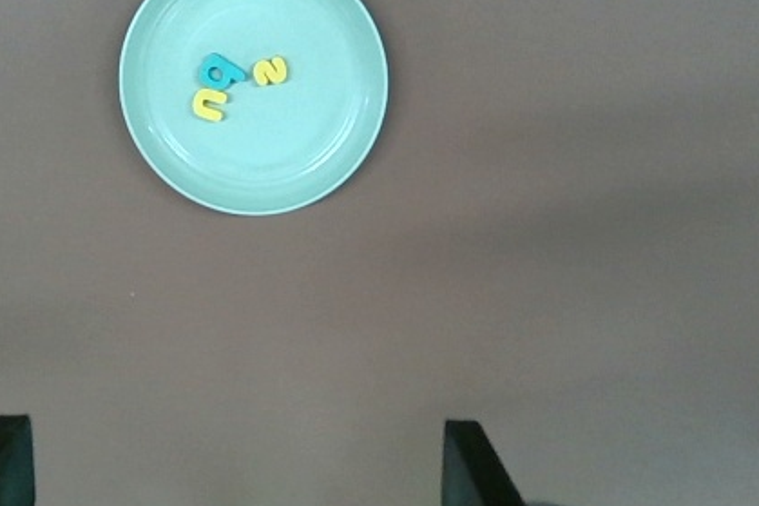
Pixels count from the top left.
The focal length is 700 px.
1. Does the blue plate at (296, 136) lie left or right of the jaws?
Right
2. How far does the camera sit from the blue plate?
Roughly 21.6 inches
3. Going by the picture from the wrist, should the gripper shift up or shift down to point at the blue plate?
Up
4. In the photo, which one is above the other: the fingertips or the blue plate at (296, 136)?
The blue plate at (296, 136)
